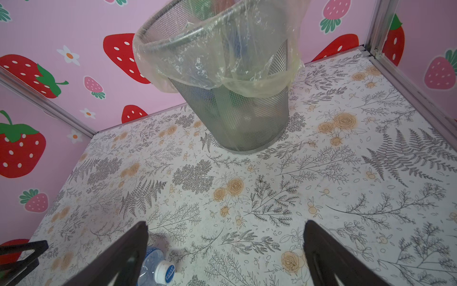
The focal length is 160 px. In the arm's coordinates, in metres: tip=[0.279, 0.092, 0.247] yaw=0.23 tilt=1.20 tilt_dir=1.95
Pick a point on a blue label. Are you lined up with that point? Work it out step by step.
Blue label: at (170, 272)
Going straight down, the gripper lands at: (277, 268)
Offset right in the image ≈ -0.187 m
Offset up in the image ≈ -0.005 m
Image right, in the arm's axes = (cos(yaw), sin(yaw)) = (cos(0.23), sin(0.23)) = (0.974, 0.228)
Image up, in the arm's axes = (-sin(yaw), cos(yaw)) = (-0.228, 0.974)
Move = offset right × image right + offset up × image up = -0.187 × (0.974, 0.228) + (-0.005) × (-0.228, 0.974) = (-0.181, -0.048) m
New position = tip + move = (0.279, 0.092) + (-0.181, -0.048) = (0.098, 0.044) m
Length of the move = √((-0.181)² + (-0.048)²) = 0.187 m
Lined up (within 0.02 m)? 0.187 ≥ 0.02, so no
